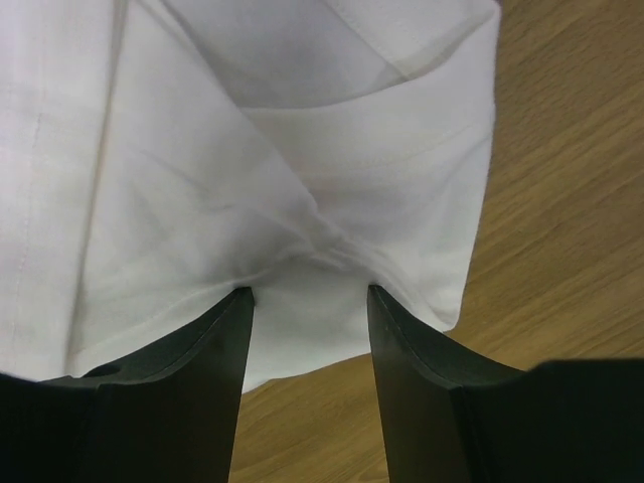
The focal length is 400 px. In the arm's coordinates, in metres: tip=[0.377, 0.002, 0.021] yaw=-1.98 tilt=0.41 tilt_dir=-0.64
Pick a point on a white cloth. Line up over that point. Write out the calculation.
White cloth: pixel (199, 148)
Spot straight below the gripper: (307, 286)
Offset right in the image ≈ -0.033 m
Offset up in the image ≈ 0.056 m
Image right, in the arm's axes = (cos(yaw), sin(yaw)) = (cos(-1.98), sin(-1.98)) = (-0.398, -0.917)
Image up, in the arm's axes = (-sin(yaw), cos(yaw)) = (0.917, -0.398)
Move = offset right · image right + offset up · image up = -0.033 · (-0.398, -0.917) + 0.056 · (0.917, -0.398) = (0.064, 0.008) m
Target = tip + move = (0.377, 0.002) + (0.064, 0.008) = (0.441, 0.010) m
Distance to move = √(0.064² + 0.008²) = 0.064 m
Already lined up (within 0.02 m)? 0.064 ≥ 0.02, so no
